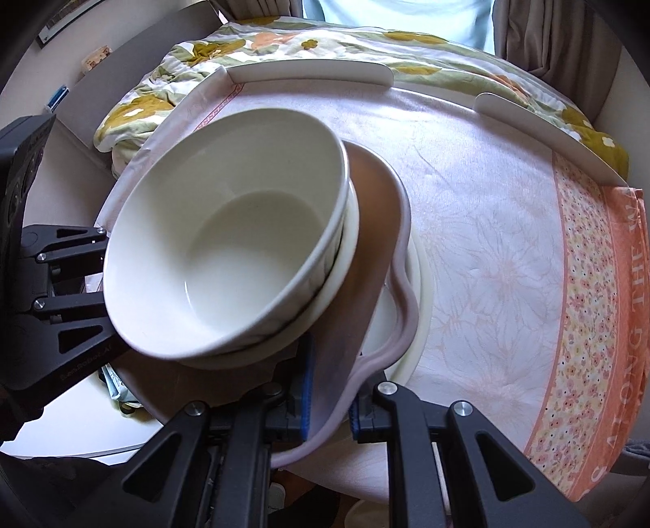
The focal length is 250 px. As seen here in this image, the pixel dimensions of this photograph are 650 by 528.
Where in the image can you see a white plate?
[423, 300]

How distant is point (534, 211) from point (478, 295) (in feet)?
0.357

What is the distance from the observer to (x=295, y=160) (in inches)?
4.25

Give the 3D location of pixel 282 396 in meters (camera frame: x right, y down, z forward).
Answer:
(-0.014, 0.040, 0.075)

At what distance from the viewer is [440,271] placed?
0.159m

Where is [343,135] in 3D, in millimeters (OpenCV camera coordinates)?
(18, -134, 209)

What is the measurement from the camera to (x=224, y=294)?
113mm

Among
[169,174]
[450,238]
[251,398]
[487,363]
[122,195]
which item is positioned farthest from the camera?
[122,195]

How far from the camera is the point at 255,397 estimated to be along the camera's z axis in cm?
7.2

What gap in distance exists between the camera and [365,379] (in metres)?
0.080

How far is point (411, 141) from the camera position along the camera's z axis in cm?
19.7

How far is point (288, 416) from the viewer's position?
0.068 meters

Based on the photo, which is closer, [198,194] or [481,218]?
[198,194]

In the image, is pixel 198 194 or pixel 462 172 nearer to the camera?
pixel 198 194

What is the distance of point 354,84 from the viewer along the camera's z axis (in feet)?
0.766

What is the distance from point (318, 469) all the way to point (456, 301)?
0.145 m

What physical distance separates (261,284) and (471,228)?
0.155 m

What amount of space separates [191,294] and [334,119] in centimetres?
21.3
